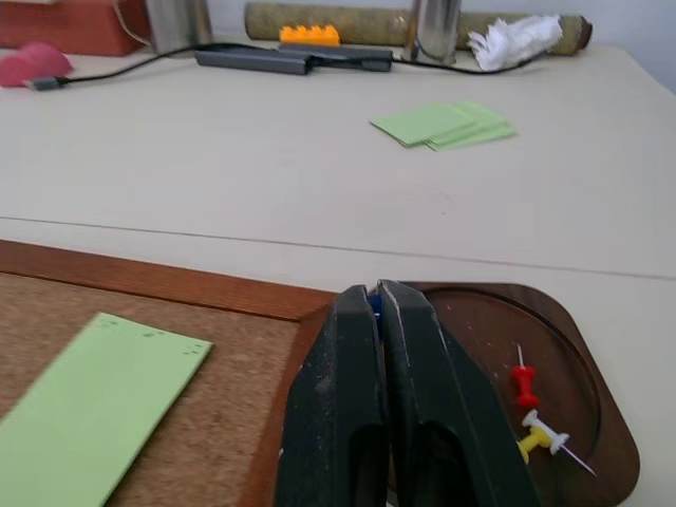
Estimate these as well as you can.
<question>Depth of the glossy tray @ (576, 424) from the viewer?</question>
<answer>13.8 centimeters.</answer>
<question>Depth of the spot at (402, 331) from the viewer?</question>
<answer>7.3 centimeters.</answer>
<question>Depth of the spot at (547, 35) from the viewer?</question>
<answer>46.3 centimeters.</answer>
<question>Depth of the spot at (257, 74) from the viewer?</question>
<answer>46.4 centimeters.</answer>
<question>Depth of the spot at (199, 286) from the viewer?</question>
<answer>18.3 centimeters.</answer>
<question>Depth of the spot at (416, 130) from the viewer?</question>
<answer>33.8 centimeters.</answer>
